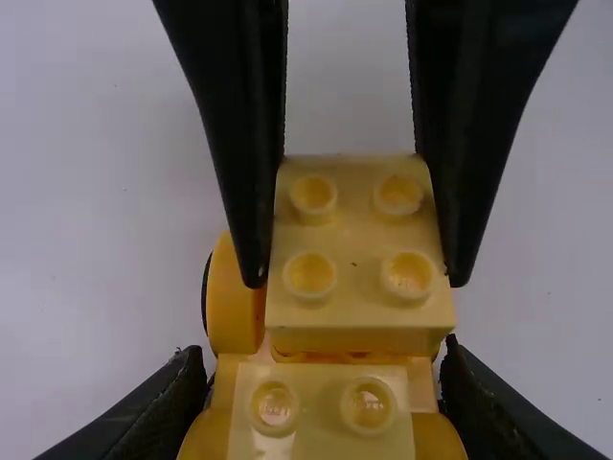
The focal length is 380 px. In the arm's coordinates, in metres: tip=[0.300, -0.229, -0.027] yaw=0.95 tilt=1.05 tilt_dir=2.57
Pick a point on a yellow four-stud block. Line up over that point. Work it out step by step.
Yellow four-stud block: pixel (357, 249)
Spot straight below the gripper: (316, 369)
Offset right in the picture ≈ 0.011 m
Offset up in the picture ≈ 0.012 m
Picture right, in the arm's axes = (cos(yaw), sin(yaw)) = (cos(0.95), sin(0.95)) = (0.582, 0.813)
Picture up, in the arm's axes = (-sin(yaw), cos(yaw)) = (-0.813, 0.582)
Move = offset right · picture right + offset up · picture up = 0.011 · (0.582, 0.813) + 0.012 · (-0.813, 0.582) = (-0.003, 0.016) m
Target = tip + move = (0.300, -0.229) + (-0.003, 0.016) = (0.297, -0.213) m
Length of the move = √((-0.003)² + 0.016²) = 0.016 m
Lined up before the move (within 0.02 m)? 0.016 < 0.02, so yes
